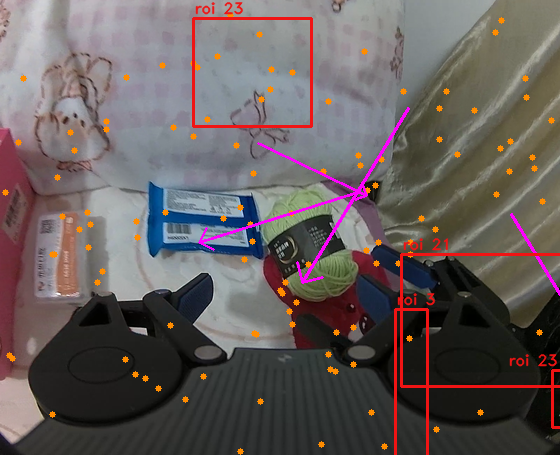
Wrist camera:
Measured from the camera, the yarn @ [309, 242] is 25.1 cm away.
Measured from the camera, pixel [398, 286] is 35.4 cm away.
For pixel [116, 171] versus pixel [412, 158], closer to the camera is pixel [116, 171].
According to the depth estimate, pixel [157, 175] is 25.9 cm from the camera.
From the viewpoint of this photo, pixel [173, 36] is 19.6 cm away.
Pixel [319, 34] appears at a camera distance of 24.7 cm.
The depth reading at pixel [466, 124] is 50.2 cm.
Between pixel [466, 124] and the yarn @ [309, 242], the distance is 55.8 cm.
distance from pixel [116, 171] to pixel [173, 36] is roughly 15.0 cm
